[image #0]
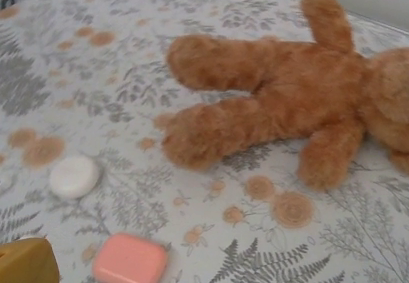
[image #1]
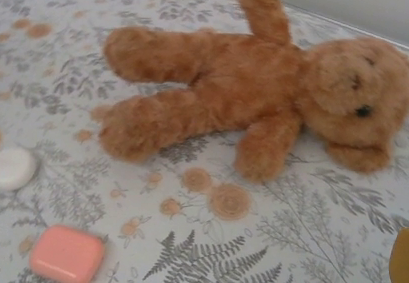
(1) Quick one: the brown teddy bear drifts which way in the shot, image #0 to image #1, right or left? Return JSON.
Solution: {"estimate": "left"}
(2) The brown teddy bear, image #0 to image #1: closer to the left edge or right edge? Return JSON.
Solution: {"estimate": "left edge"}
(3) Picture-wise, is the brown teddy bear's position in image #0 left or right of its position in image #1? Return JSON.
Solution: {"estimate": "right"}
